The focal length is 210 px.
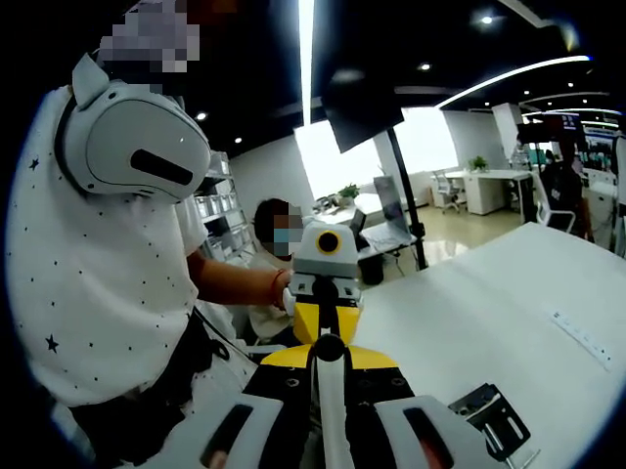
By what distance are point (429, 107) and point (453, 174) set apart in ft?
6.153

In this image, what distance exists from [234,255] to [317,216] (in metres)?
1.261

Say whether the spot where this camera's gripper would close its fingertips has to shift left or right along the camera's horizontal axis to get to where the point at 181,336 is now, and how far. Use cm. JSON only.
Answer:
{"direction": "left", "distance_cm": 16.3}

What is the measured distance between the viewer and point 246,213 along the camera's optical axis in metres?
4.037

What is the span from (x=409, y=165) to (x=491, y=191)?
6.317 ft

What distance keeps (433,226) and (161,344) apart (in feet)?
11.933

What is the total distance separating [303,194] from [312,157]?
783 mm

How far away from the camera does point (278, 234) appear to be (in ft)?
2.790

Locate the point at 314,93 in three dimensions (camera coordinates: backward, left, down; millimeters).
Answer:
(-2759, 166, -2594)

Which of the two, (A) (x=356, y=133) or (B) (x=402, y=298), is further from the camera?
(A) (x=356, y=133)

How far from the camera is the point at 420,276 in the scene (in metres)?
0.666

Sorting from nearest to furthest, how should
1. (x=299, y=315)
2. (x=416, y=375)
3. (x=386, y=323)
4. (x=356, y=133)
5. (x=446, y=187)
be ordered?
(x=299, y=315)
(x=416, y=375)
(x=386, y=323)
(x=356, y=133)
(x=446, y=187)

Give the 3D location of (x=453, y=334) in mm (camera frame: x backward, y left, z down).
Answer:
(-382, -298, 200)

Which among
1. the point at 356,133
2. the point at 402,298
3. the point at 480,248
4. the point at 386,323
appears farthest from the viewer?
the point at 356,133

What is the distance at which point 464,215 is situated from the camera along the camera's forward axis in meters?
3.159

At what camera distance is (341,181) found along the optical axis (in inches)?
157.61

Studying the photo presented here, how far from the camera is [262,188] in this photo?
3.949m

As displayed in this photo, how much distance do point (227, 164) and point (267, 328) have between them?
236.5 centimetres

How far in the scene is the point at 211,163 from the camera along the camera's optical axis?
215.8 cm

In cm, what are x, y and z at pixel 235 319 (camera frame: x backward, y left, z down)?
(-92.3, 44.4, 35.3)

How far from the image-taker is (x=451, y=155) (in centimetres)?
396.3

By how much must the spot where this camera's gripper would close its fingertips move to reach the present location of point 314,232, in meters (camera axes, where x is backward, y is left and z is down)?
(-0.116, 0.016, -0.081)

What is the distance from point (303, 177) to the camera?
3947 millimetres

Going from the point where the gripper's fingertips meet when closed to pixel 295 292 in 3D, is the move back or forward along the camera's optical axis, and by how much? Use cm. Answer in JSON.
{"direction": "forward", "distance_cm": 7.8}

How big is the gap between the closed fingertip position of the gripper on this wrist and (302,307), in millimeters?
61

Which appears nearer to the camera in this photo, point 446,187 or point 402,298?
point 402,298

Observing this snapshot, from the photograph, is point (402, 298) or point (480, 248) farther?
point (480, 248)
